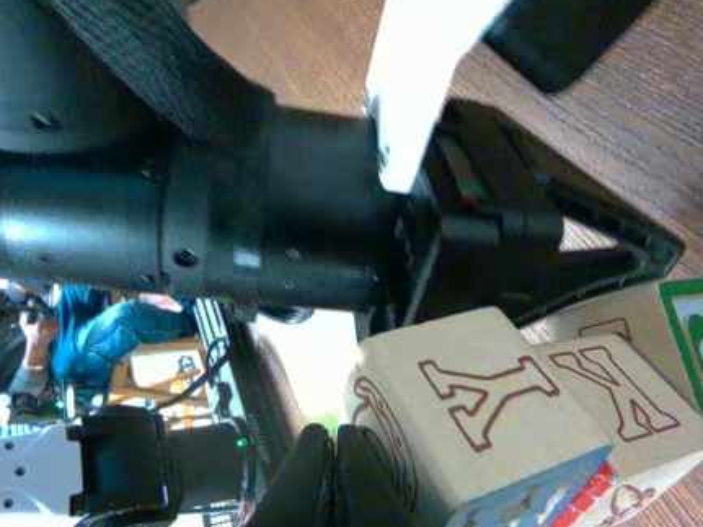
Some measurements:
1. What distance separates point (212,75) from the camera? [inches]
4.4 inches
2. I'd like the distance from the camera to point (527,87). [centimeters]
24.9 centimeters
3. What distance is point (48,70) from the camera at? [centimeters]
8.7 centimeters
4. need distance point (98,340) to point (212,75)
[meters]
1.507 meters
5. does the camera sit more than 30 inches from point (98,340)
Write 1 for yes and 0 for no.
1
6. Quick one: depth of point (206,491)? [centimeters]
40.1 centimeters
